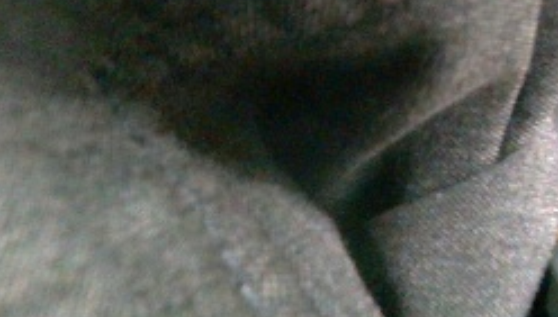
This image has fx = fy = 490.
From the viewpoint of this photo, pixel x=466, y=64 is 6 centimeters away.
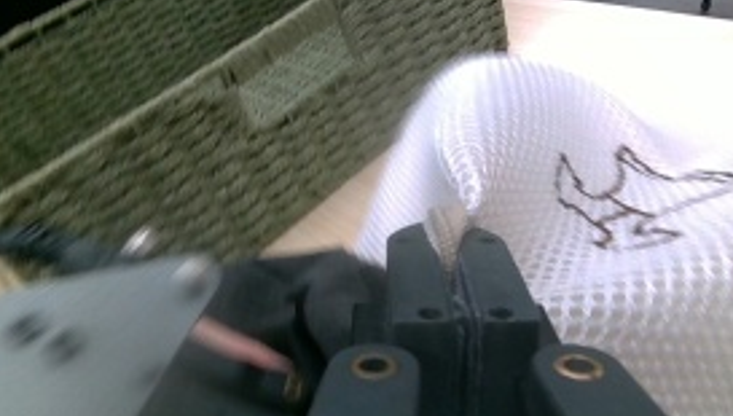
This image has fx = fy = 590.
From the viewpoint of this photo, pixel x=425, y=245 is 11 centimeters away.
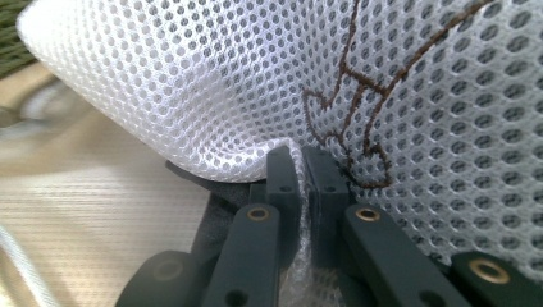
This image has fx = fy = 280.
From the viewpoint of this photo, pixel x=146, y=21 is 12 centimeters away.
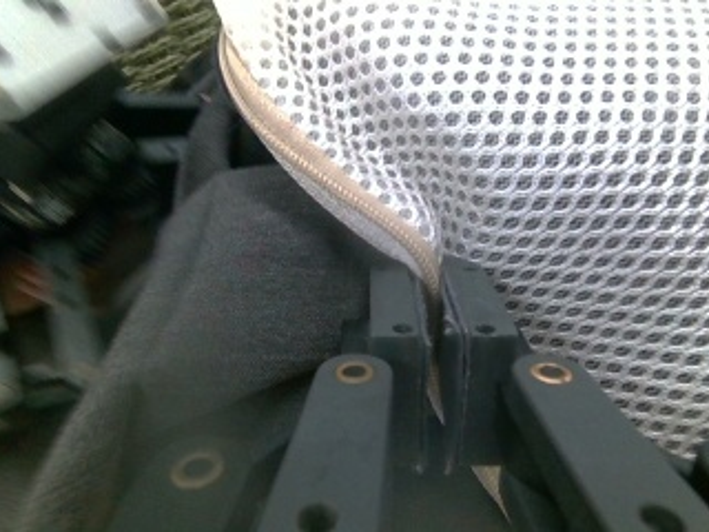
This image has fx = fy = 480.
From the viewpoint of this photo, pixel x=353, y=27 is 10 centimeters away.
